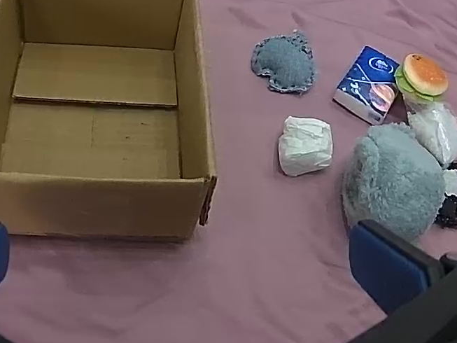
Prompt: A vertical partition drawn in the image halfway between the blue tissue pack at pixel <368, 89> and the fluffy grey-blue plush at pixel <283, 58> splits the picture in two. Which part holds the fluffy grey-blue plush at pixel <283, 58>: left or right? Return JSON.
Response: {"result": "left"}

Prompt: If the burger plush at pixel <418, 77> were pushed toward the left edge of the photo, would it get horizontally farther from the fluffy grey-blue plush at pixel <283, 58>? Return JSON.
Response: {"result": "no"}

Prompt: Going by the picture, should the blue tissue pack at pixel <368, 89> be shifted left or right to make it less off-centre? Return JSON.
Response: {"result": "left"}

